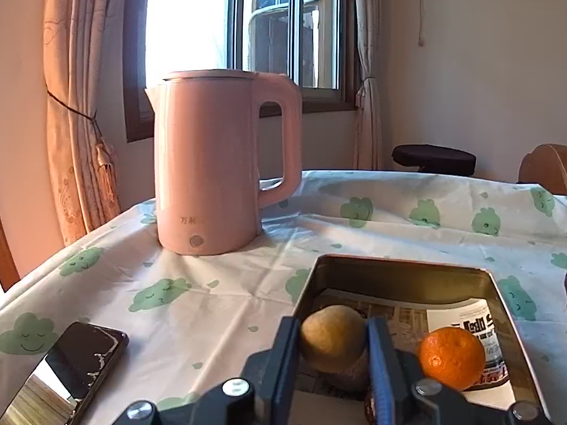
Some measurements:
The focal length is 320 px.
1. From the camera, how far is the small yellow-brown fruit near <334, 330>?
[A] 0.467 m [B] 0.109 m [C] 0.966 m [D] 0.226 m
B
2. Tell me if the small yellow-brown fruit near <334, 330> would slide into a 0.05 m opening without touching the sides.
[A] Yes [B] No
A
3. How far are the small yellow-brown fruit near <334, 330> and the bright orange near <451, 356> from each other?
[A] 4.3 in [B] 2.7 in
A
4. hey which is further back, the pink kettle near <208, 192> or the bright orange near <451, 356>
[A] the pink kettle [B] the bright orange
A
